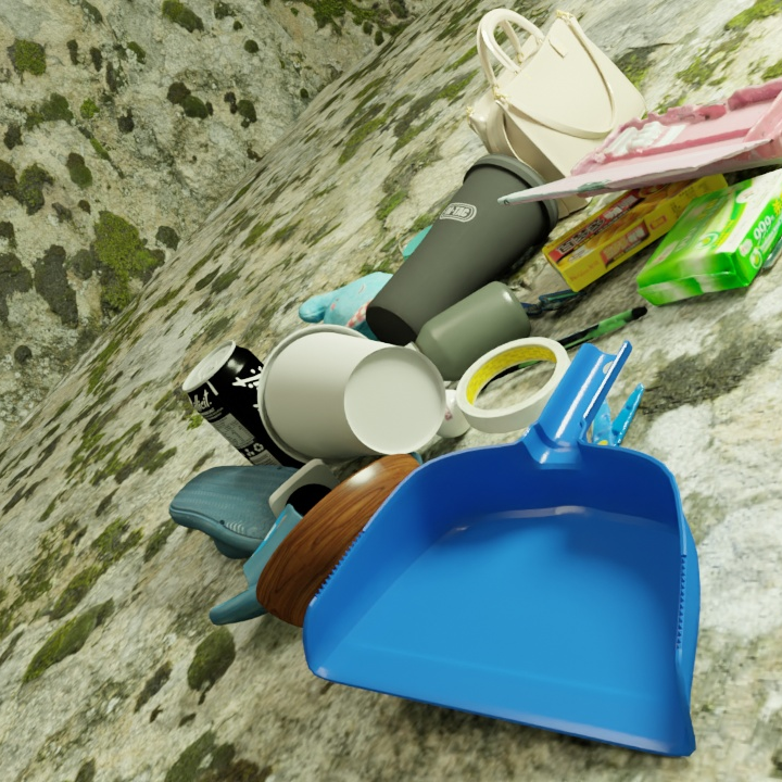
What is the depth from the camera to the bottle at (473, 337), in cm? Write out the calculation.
Opposite edges: (429, 358), (520, 301)
True span across the view ~ 9.4 cm
Apparent span = sqrt((520 - 429)**2 + (358 - 301)**2) = 107 px
Focal length ~ 1000 px
Depth = focal length * true span / apparent span = 1000 * 9.4 / 107 = 87.9 cm
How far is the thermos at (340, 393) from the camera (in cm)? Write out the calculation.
Opposite edges: (258, 393), (446, 393)
True span across the view ~ 16.0 cm
Apparent span = 446 - 258 = 188 px
Depth = focal length * true span / apparent span = 1000 * 16.0 / 188 = 85.1 cm
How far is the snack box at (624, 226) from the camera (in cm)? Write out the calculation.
Opposite edges: (564, 281), (721, 174)
True span across the view ~ 16.4 cm
Apparent span = sqrt((721 - 564)**2 + (281 - 174)**2) = 190 px
Depth = focal length * true span / apparent span = 1000 * 16.4 / 190 = 86.3 cm
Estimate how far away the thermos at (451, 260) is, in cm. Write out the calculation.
Opposite edges: (530, 167), (398, 344)
True span across the view ~ 21.7 cm
Apparent span = sqrt((530 - 398)**2 + (344 - 167)**2) = 221 px
Depth = focal length * true span / apparent span = 1000 * 21.7 / 221 = 98.2 cm
